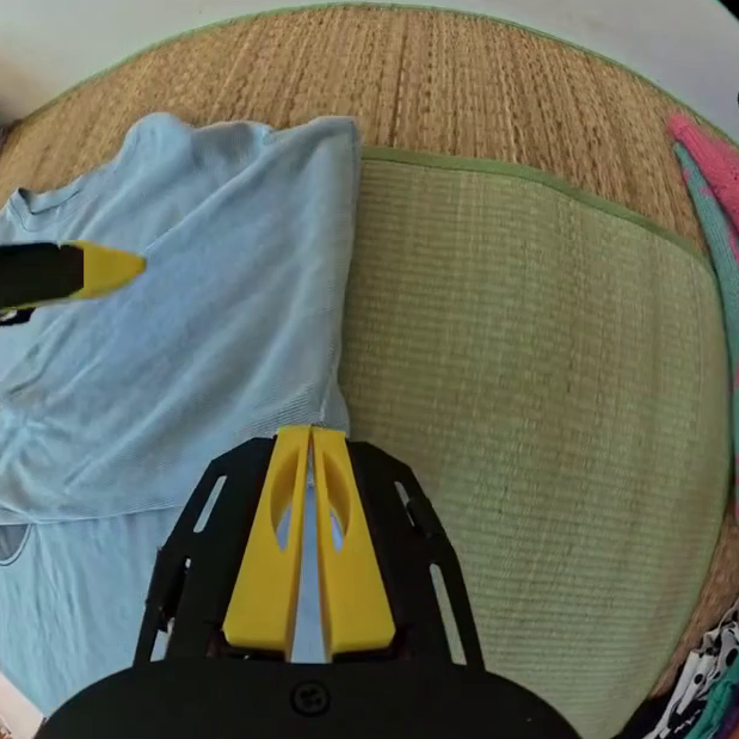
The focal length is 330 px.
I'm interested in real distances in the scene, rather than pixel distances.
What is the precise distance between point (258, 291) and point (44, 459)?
25.6 centimetres

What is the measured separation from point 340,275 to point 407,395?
0.09 metres

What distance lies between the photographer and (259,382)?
214mm

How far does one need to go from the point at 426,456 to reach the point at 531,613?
144 millimetres

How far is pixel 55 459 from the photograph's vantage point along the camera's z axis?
8.11 inches

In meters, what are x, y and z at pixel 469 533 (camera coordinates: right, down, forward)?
(0.070, 0.104, 0.200)

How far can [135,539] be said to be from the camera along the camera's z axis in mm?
208

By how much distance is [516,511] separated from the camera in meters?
0.20

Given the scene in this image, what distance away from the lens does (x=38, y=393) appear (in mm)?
216

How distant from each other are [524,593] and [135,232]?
0.43m

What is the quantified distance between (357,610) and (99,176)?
436 mm

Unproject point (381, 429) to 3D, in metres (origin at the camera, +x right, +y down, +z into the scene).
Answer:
(0.008, 0.038, 0.215)

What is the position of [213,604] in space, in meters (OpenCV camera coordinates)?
(-0.030, 0.046, 0.050)

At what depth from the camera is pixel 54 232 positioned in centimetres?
25.5

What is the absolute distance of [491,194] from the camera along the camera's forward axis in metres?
0.24

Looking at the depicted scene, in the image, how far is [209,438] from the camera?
208 millimetres

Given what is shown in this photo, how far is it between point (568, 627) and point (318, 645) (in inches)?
7.74

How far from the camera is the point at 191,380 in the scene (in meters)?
0.21
